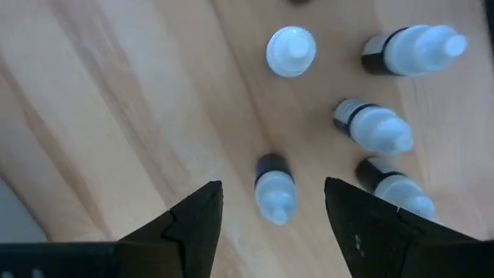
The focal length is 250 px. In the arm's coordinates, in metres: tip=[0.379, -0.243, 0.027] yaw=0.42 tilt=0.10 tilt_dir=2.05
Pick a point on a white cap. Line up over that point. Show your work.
White cap: at (290, 49)
Going straight down, the gripper lands at: (272, 185)
Offset right in the image ≈ 0.003 m
Offset up in the image ≈ 0.054 m
Image right, in the arm's axes = (cos(yaw), sin(yaw)) = (cos(0.42), sin(0.42)) = (0.913, 0.408)
Image up, in the arm's axes = (-sin(yaw), cos(yaw)) = (-0.408, 0.913)
Move = offset right * image right + offset up * image up = 0.003 * (0.913, 0.408) + 0.054 * (-0.408, 0.913) = (-0.019, 0.051) m
Goal = tip + move = (0.379, -0.243) + (-0.019, 0.051) = (0.360, -0.192) m
Length of the move = sqrt((-0.019)^2 + 0.051^2) = 0.054 m
Lined up before moving (within 0.02 m)? 0.054 >= 0.02, so no
